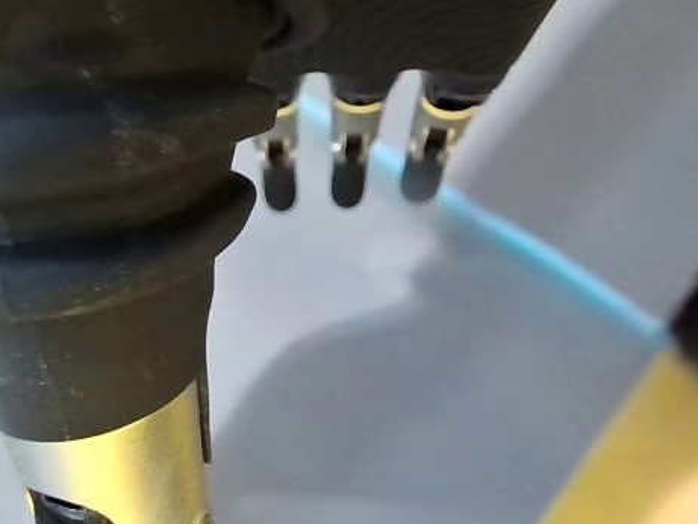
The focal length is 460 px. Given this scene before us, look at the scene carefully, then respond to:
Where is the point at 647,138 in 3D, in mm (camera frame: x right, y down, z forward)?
(450, -188, 757)

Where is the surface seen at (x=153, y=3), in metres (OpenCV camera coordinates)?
(-0.020, -0.027, 0.045)

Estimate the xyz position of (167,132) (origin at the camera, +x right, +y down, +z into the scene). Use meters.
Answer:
(-0.021, -0.015, 0.051)

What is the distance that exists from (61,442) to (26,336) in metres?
0.024

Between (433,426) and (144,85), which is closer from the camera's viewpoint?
(144,85)

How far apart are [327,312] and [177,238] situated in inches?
26.73

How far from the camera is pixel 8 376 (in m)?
0.061

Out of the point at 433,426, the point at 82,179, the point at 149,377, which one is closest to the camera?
the point at 82,179

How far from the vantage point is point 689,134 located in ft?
2.474

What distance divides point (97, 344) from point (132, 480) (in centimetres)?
3.3

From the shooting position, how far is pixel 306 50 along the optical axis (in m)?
0.081

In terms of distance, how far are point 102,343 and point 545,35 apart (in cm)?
90.7

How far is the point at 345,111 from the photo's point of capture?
0.139 meters

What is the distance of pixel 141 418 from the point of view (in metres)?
0.077

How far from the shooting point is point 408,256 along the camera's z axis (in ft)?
2.450

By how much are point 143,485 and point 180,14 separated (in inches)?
3.10

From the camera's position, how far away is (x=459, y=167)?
76.9 centimetres

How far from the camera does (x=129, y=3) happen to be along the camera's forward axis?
43 mm

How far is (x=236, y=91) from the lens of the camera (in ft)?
0.195

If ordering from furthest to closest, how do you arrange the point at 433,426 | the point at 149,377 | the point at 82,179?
1. the point at 433,426
2. the point at 149,377
3. the point at 82,179

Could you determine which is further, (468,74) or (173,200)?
(468,74)

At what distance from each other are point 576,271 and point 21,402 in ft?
2.509

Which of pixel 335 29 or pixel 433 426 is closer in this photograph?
pixel 335 29
